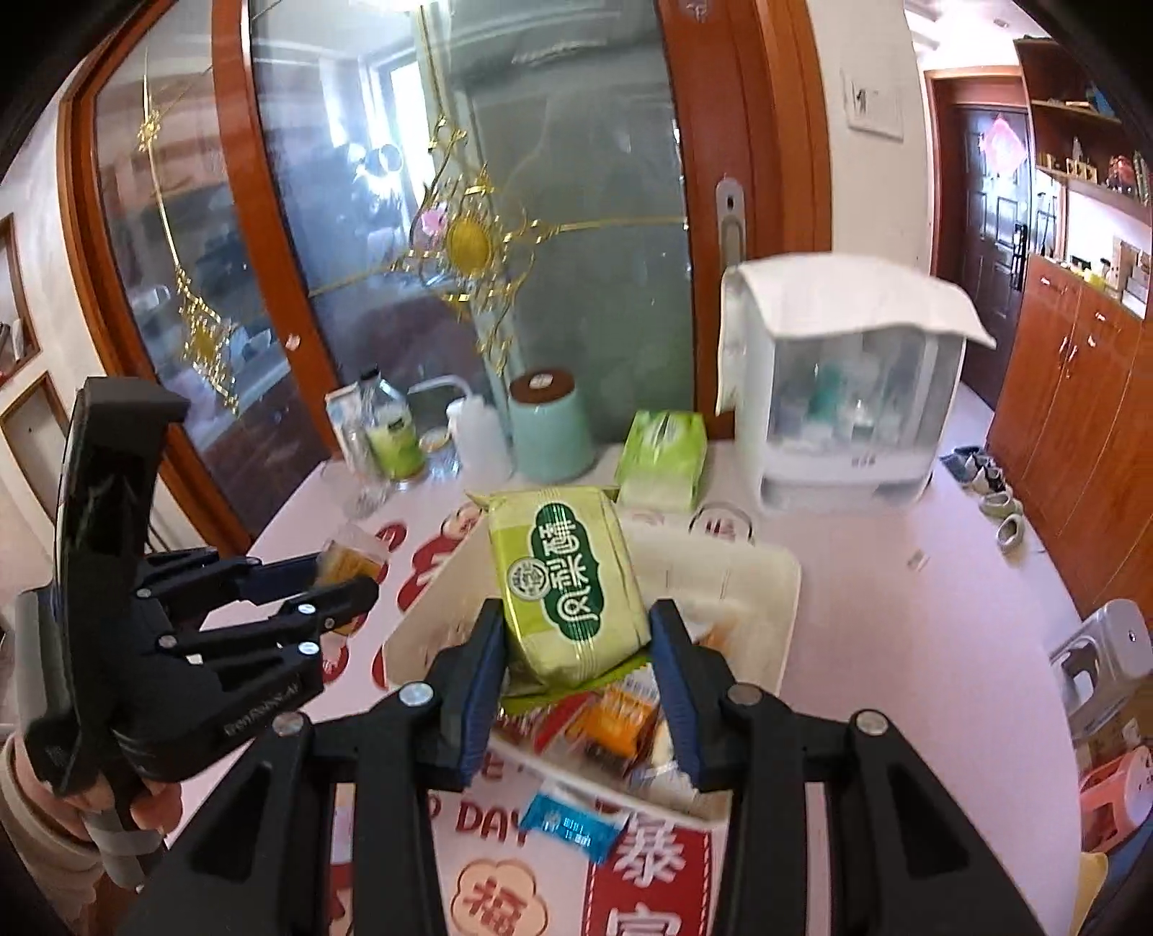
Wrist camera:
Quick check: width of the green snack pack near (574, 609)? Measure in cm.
3.4

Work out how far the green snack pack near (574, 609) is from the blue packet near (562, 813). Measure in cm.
28.0

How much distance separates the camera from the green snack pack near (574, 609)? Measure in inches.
4.3

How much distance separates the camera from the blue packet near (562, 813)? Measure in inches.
11.0

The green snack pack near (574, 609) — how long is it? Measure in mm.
54

